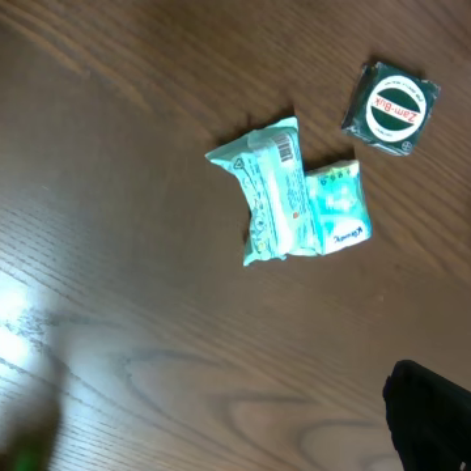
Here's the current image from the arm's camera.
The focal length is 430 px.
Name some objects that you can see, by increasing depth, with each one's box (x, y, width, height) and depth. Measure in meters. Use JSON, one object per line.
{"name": "light blue plastic packet", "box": [207, 118, 110, 148], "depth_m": 0.347}
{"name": "small dark green box", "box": [341, 63, 99, 93], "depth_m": 0.366}
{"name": "light blue plastic packet", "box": [306, 160, 66, 95], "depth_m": 0.372}

